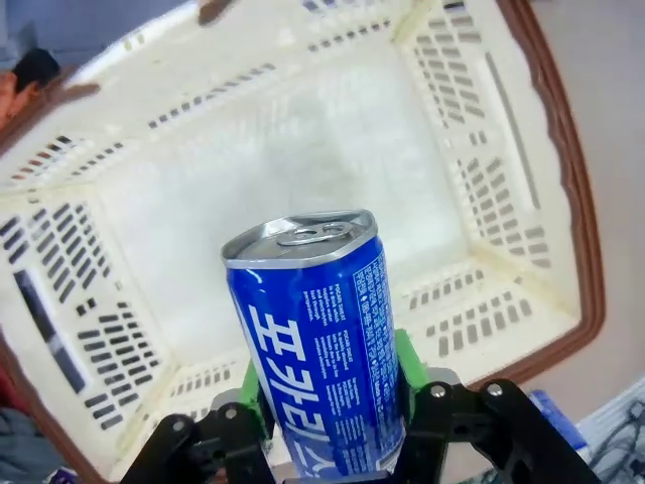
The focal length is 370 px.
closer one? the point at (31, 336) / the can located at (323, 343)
The can located at (323, 343).
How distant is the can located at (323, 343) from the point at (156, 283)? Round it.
13 inches.
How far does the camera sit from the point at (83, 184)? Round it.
13 inches.
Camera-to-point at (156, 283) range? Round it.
15 inches.
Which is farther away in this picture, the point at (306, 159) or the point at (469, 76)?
The point at (306, 159).
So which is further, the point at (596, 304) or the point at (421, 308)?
The point at (421, 308).
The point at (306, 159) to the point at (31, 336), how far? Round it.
12 inches.
